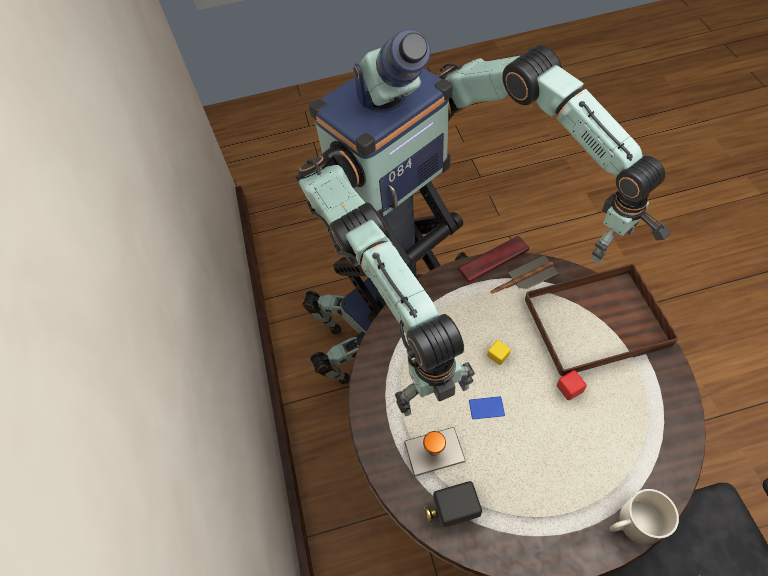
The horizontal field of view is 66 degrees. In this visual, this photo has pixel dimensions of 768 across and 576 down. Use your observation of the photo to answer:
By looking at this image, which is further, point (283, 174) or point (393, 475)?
point (283, 174)

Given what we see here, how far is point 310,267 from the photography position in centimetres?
275.8

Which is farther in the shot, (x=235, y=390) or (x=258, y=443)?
(x=258, y=443)

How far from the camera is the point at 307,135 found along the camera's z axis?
323.3 cm

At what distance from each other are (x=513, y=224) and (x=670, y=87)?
1.302 m

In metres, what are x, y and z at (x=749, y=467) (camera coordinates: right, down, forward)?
(1.317, 0.647, 2.143)

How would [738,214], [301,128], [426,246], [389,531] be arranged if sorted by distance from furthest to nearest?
[301,128] → [738,214] → [389,531] → [426,246]

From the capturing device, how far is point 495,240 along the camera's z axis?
2.765 m

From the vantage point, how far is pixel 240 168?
313.5 cm

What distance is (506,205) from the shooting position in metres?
2.872

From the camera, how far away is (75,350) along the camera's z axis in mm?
797

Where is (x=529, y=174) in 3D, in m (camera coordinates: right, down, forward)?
(0.726, -0.566, 2.968)

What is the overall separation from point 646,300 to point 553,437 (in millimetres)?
489

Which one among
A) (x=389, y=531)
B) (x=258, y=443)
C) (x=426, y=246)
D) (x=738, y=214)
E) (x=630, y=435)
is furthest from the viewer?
(x=738, y=214)

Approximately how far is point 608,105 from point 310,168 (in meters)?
2.389

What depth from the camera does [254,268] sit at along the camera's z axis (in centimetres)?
266.7

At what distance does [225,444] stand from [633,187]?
3.589 feet

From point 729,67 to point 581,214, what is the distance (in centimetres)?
138.8

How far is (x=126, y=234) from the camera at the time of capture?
3.707ft

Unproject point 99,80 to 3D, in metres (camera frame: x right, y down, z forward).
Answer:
(-0.580, -0.423, 1.213)

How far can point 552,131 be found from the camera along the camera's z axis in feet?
10.225

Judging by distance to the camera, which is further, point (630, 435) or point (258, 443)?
point (258, 443)

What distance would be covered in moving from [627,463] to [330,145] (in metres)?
1.039
